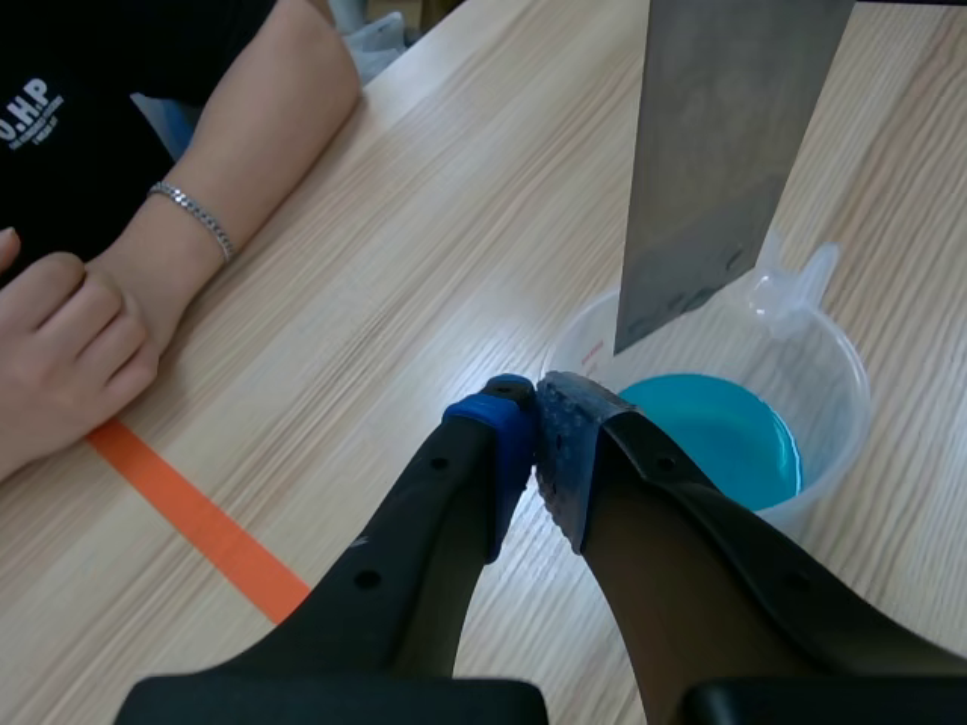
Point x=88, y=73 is 0.093 m above the table.
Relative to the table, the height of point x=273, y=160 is 0.029 m.
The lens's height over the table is 0.242 m.
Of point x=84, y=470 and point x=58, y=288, point x=58, y=288 is higher.
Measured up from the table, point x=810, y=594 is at 0.171 m.
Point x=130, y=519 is 0.000 m above the table.
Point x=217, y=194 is 0.040 m above the table.
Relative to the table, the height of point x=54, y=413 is 0.038 m.
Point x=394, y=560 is 0.177 m above the table.
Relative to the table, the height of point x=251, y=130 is 0.050 m.
